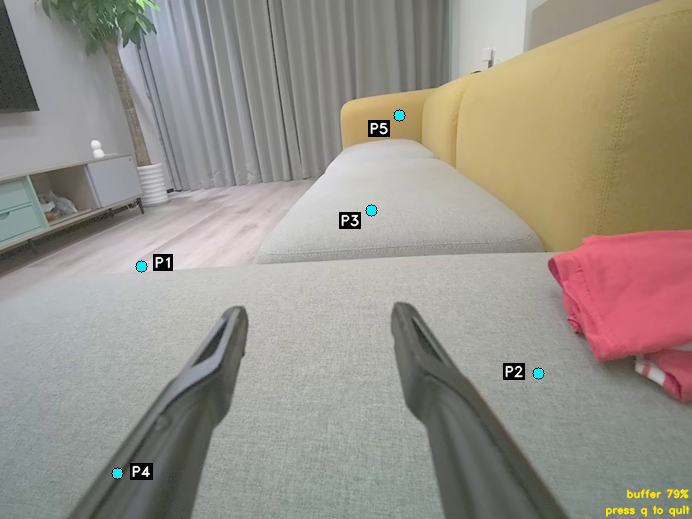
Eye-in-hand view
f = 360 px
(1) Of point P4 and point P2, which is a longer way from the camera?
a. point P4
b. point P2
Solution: b.
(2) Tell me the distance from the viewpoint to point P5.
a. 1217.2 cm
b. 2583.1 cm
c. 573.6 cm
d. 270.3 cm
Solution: d.
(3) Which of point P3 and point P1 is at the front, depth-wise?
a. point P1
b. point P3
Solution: b.
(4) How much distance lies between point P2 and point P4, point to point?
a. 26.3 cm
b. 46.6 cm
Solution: a.
